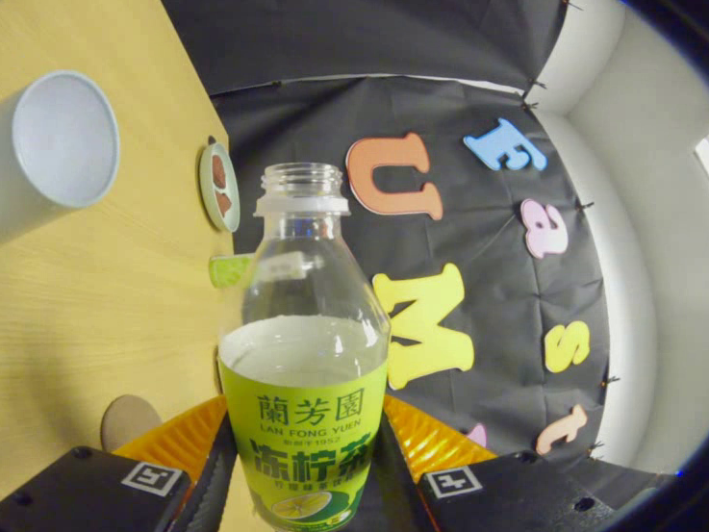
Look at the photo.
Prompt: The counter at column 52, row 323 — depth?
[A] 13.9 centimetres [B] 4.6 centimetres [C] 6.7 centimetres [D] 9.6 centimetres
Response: [A]

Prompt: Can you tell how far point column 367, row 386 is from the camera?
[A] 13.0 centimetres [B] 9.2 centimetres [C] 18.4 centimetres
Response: [B]

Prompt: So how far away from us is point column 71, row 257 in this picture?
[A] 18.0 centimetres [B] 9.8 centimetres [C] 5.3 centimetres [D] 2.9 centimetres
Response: [A]

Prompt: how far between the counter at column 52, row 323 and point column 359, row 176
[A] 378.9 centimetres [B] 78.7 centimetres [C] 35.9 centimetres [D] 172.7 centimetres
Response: [B]

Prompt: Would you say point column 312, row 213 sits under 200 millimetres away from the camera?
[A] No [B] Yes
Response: [B]

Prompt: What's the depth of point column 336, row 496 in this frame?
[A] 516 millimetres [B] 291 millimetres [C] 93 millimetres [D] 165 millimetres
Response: [C]

